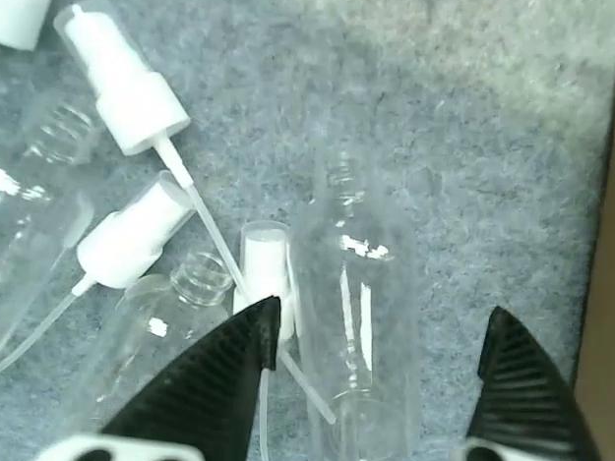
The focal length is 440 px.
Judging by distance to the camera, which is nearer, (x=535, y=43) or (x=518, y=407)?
(x=518, y=407)

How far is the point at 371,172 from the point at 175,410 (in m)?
0.10

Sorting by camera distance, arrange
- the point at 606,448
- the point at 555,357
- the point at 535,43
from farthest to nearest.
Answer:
the point at 555,357, the point at 606,448, the point at 535,43

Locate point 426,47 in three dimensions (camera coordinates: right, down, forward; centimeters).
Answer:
(3.8, -5.8, 13.9)

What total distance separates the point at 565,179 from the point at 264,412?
0.15m

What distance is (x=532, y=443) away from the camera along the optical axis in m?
0.08

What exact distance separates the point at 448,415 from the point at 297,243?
10.5cm

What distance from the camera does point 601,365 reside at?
161mm

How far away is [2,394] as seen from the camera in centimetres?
20.2

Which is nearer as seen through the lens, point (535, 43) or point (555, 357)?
point (535, 43)

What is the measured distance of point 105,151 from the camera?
0.16 m

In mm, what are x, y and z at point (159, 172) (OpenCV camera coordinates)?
(-52, -20, 158)

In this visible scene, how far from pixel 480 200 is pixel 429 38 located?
5.8 cm

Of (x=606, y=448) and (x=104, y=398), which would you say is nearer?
(x=606, y=448)

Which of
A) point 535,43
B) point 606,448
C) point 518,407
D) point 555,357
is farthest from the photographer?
point 555,357

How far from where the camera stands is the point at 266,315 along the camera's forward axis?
117mm

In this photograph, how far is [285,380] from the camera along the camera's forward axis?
193mm

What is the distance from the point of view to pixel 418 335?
0.590 feet

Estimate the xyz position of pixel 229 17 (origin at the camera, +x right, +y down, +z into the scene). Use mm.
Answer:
(-24, -67, 139)

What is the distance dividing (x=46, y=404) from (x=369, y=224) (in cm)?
16.7

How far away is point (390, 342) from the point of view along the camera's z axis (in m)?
0.18

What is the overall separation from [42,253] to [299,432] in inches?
5.16

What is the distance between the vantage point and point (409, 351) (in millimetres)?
183
